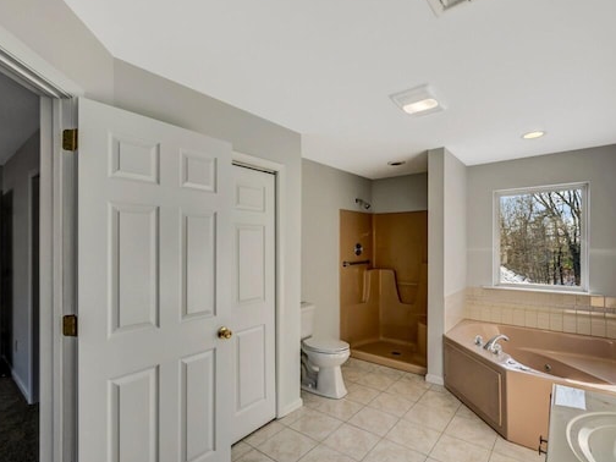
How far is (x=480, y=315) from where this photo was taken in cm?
349

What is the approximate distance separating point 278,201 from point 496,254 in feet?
8.59

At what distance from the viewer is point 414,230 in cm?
417

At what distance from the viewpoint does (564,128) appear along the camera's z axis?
8.29 feet

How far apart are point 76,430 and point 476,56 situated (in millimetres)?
2504

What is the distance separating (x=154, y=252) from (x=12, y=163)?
9.48ft

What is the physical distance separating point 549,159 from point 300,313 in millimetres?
2974

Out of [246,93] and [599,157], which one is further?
[599,157]

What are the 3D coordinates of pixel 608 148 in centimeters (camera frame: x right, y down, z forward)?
(283, -77, 293)

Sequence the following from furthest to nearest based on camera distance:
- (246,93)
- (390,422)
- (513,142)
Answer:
(513,142)
(390,422)
(246,93)

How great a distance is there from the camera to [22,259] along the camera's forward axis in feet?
9.97

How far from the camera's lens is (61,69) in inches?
51.6

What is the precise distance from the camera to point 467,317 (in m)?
3.57

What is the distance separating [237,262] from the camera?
7.51 ft

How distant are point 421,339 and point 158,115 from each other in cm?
346

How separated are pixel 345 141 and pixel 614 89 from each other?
183 centimetres

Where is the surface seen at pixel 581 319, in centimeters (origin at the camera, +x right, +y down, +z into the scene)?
(265, 86, 296)

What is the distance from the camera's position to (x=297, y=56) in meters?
1.63

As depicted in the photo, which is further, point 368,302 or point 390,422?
point 368,302

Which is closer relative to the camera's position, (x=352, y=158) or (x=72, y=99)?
(x=72, y=99)

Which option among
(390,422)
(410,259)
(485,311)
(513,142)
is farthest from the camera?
(410,259)

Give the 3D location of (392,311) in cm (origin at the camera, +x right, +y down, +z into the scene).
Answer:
(117, 111, 429)

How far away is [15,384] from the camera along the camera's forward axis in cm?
320
